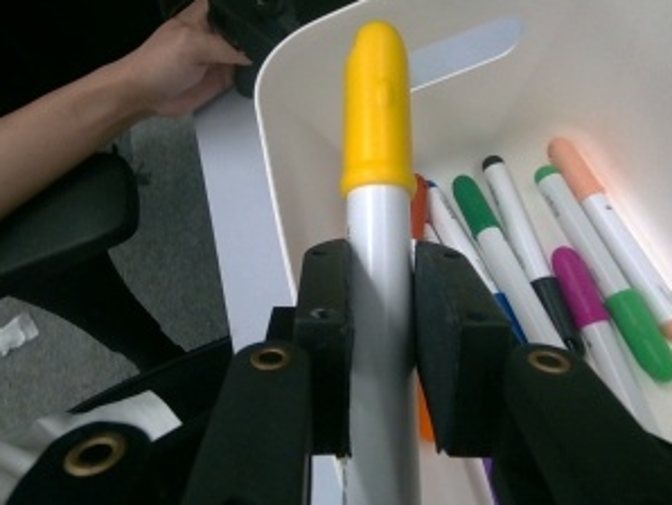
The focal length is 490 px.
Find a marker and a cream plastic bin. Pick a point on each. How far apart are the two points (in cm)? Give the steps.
Marker: at (625, 303), depth ≈ 25.0 cm
Cream plastic bin: at (652, 68), depth ≈ 22.9 cm
Difference across the image ≈ 11.3 cm
Depth difference = 25.0 − 22.9 = 2.1 cm
Total distance = √(difference across the image² + depth difference²) = √(11.3² + 2.1²) = 11.5 cm
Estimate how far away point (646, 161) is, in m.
0.259
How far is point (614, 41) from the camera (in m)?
0.238
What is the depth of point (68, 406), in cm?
107.4
